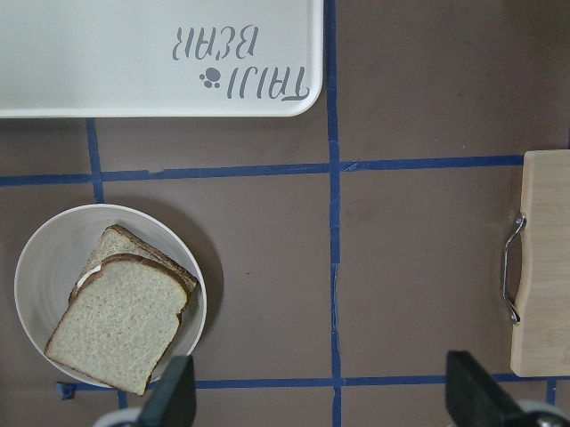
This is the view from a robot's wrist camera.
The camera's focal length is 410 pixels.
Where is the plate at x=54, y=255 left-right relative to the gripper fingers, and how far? Left by 10.1 in.
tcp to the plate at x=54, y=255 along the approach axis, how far 10.8 in.
